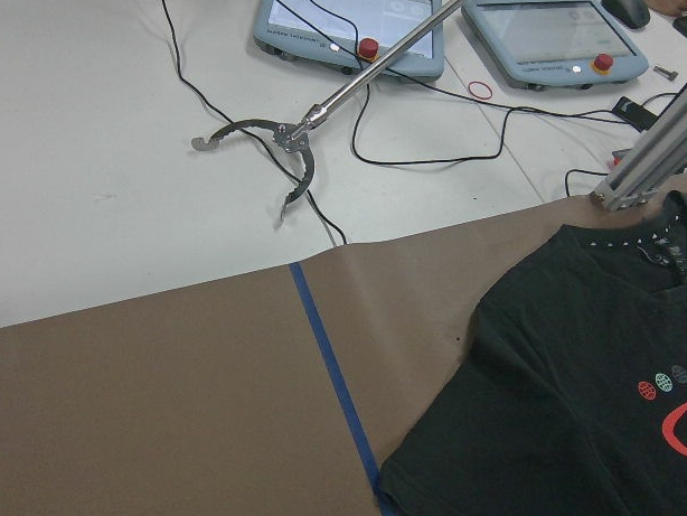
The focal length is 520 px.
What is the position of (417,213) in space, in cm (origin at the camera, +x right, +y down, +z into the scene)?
(9.8, -5.9, 68.6)

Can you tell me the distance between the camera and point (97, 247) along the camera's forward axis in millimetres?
573

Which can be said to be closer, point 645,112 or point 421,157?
point 421,157

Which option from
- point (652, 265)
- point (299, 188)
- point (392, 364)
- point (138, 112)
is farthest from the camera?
point (138, 112)

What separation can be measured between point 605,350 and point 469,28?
0.671m

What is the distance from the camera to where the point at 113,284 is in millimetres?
552

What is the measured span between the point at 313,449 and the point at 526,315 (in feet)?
0.772

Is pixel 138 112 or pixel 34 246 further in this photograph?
pixel 138 112

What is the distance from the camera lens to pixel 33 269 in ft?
1.789

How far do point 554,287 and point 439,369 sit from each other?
0.158m

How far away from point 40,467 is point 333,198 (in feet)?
1.415

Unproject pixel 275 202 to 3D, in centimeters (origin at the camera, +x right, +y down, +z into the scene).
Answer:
(-8.5, -7.0, 65.2)

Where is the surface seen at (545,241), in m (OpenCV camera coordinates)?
(0.215, -0.018, 0.555)

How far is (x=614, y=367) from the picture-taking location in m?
0.484

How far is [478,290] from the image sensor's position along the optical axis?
1.658ft

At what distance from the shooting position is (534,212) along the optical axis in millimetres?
573

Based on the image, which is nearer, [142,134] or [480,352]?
[480,352]

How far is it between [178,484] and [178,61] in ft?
1.980

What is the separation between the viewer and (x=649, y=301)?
53.0cm

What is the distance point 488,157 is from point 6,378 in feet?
2.123

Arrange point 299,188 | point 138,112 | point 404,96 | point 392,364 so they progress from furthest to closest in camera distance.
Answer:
point 404,96 → point 138,112 → point 299,188 → point 392,364

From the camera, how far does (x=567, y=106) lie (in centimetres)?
86.7

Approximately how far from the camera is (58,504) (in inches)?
13.83
